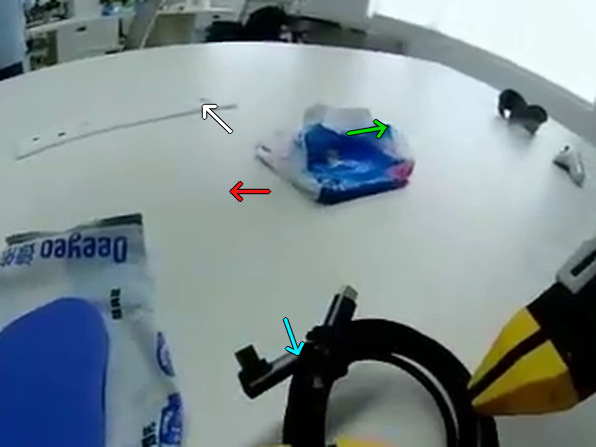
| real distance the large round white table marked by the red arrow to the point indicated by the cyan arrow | 19.1 centimetres |
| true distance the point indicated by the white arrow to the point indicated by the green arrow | 24.3 centimetres |
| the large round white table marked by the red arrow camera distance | 30.1 centimetres |
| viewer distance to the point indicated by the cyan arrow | 13.3 centimetres |
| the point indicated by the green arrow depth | 38.2 centimetres |
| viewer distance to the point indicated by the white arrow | 47.7 centimetres |
